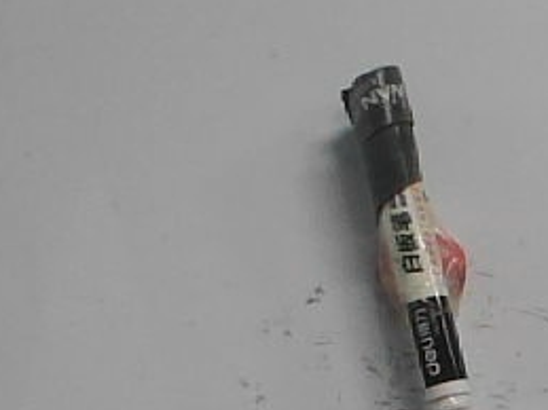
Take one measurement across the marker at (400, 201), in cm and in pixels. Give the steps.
Real span ≈ 11.1 cm
Edges: (357, 77), (469, 397)
Apparent span = √((469 − 357)² + (397 − 77)²) = 339 px
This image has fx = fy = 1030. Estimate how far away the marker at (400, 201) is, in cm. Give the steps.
Distance from the camera = focal length × real span / apparent span = 1030 × 11.1 / 339 = 33.7 cm
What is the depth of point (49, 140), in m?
0.362
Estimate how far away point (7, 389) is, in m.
0.345
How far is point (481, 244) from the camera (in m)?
0.358
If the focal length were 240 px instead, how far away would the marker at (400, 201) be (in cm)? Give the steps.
Distance from the camera = focal length × real span / apparent span = 240 × 11.1 / 339 = 7.9 cm
